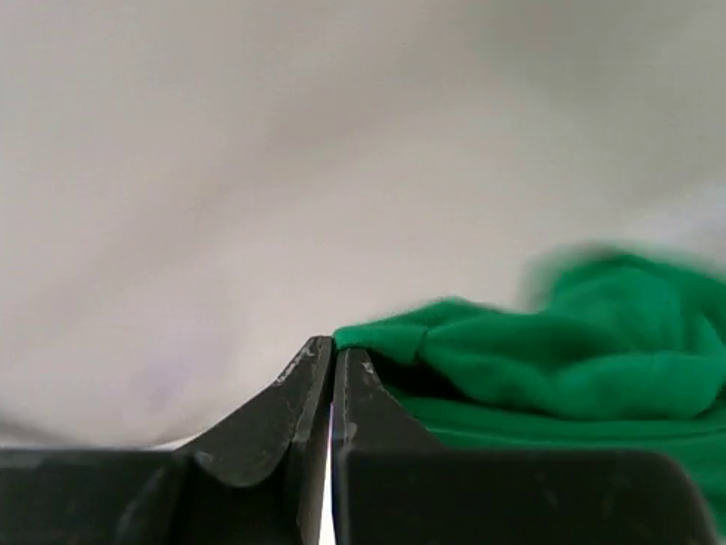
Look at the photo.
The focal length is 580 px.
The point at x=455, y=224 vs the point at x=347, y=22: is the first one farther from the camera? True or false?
true
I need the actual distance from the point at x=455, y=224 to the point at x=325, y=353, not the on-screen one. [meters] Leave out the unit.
0.374
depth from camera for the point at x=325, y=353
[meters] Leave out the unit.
0.130
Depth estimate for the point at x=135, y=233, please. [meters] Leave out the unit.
0.504
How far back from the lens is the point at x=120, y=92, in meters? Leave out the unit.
0.390
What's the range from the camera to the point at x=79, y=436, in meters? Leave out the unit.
0.939
